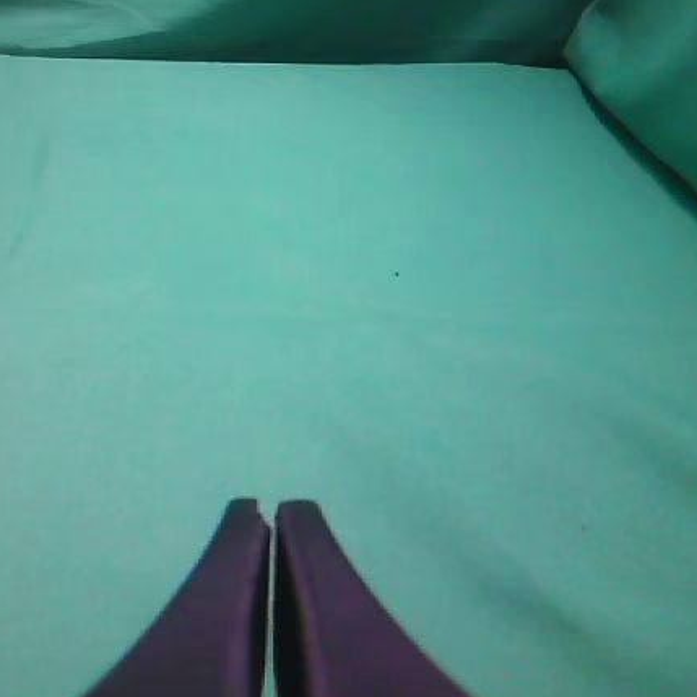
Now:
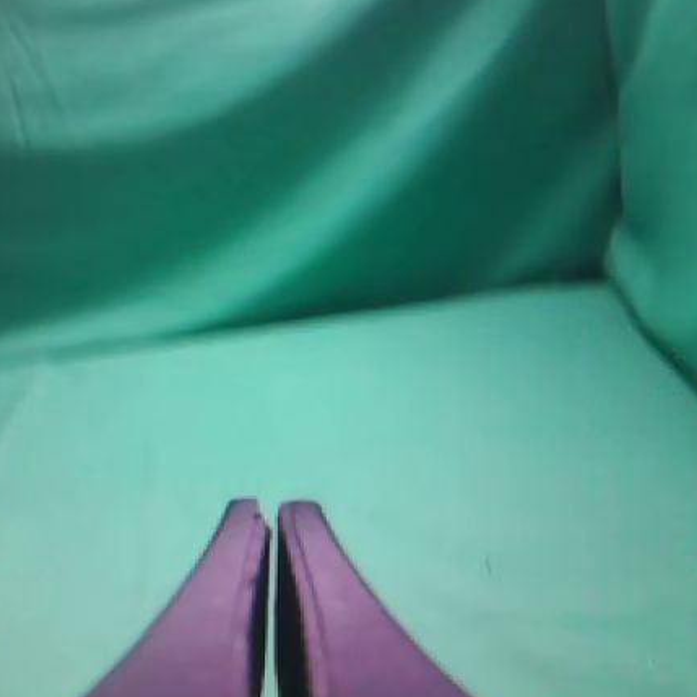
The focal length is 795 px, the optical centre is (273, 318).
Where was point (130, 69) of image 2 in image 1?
out of view
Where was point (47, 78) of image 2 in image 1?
out of view
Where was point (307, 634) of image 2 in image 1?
on the gripper
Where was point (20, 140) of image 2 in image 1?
out of view
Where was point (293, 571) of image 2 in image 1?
on the gripper
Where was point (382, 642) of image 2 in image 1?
on the gripper
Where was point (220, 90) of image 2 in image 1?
out of view
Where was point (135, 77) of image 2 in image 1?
out of view
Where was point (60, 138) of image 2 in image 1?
out of view
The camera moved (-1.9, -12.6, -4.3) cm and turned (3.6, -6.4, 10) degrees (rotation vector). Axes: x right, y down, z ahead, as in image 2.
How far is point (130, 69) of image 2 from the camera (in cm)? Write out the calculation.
Match in image 1: out of view, so can't triangulate
Depth by eye ≈ 49.0 cm
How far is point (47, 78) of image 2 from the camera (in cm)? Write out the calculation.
Match in image 1: out of view, so can't triangulate
Depth by eye ≈ 49.4 cm
